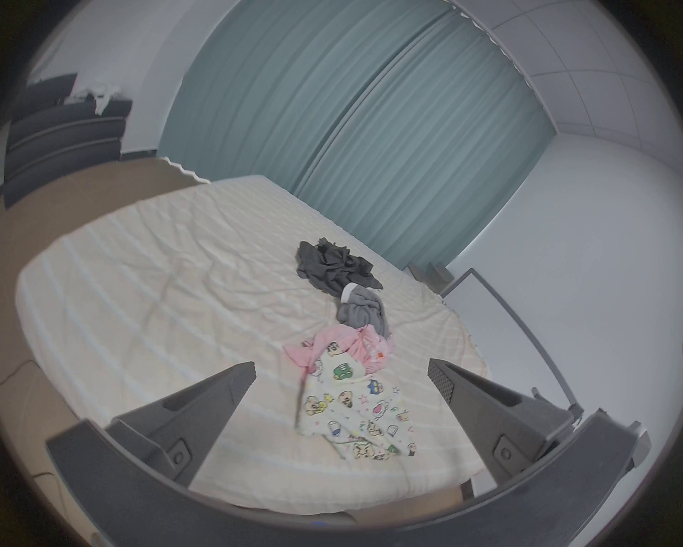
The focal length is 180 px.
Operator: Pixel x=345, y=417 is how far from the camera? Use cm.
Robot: around 30.8 cm
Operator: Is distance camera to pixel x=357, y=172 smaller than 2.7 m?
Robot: yep
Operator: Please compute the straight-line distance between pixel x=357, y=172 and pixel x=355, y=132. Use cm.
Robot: around 33.0 cm
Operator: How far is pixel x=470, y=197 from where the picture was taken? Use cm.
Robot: around 147.1 cm
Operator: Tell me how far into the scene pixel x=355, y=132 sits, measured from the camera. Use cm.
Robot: around 123.0 cm
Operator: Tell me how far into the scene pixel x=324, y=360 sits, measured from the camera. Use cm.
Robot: around 37.4 cm
